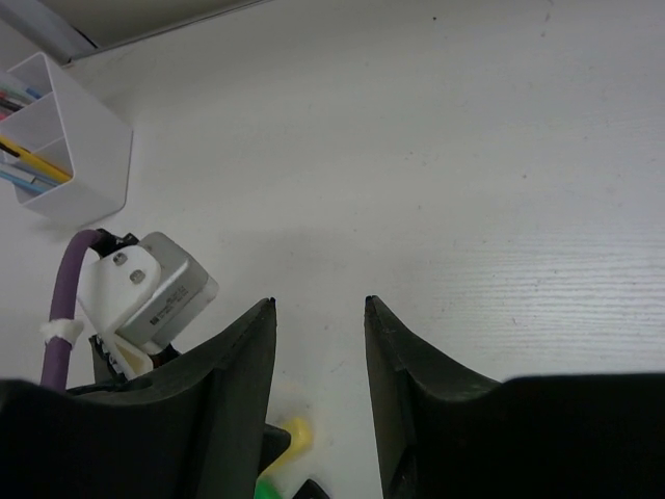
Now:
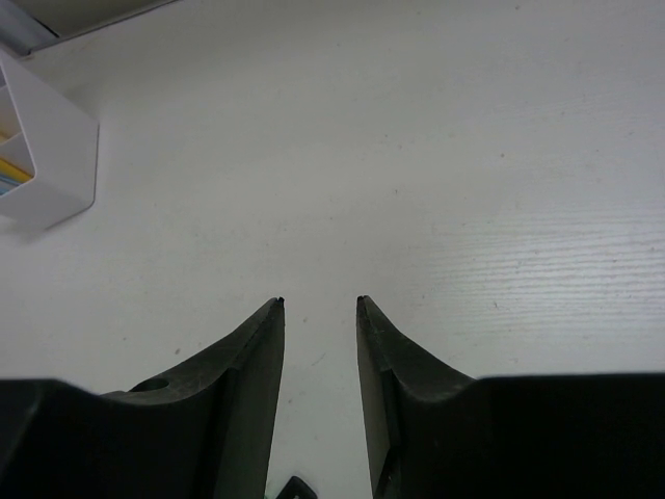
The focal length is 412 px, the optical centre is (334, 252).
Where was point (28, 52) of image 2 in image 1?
[68, 60]
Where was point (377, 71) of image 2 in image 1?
[404, 90]
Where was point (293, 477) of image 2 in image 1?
[308, 480]
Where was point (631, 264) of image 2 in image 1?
[650, 287]
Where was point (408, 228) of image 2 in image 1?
[430, 242]
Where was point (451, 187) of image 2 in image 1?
[473, 205]
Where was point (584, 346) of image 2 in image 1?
[601, 366]
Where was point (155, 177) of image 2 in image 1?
[185, 183]
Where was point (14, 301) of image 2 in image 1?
[43, 296]
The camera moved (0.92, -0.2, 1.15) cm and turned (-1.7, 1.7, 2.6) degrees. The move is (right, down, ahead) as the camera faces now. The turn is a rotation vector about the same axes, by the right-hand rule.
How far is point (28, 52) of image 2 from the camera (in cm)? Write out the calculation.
Match in image 1: (68, 60)
Lens distortion: small
With the camera's turn undone = (68, 60) rotated by (1.7, -1.7, -2.6) degrees = (37, 54)
Parallax in x = 37 - 28 = 9 px, too small to triangulate
Depth: about 76.9 cm
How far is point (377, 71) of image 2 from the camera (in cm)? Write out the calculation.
Match in image 1: (404, 90)
Lens distortion: small
With the camera's turn undone = (404, 90) rotated by (1.7, -1.7, -2.6) degrees = (385, 74)
Parallax in x = 385 - 377 = 8 px, too small to triangulate
Depth: about 39.9 cm
